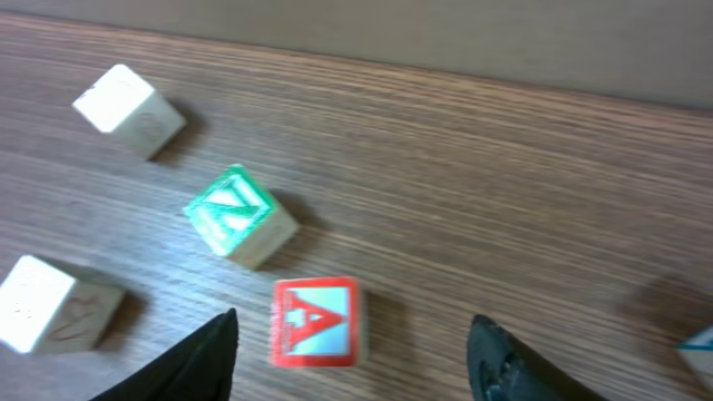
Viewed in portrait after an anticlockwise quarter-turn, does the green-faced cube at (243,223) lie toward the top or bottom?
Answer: bottom
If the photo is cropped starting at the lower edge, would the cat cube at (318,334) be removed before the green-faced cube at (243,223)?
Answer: yes
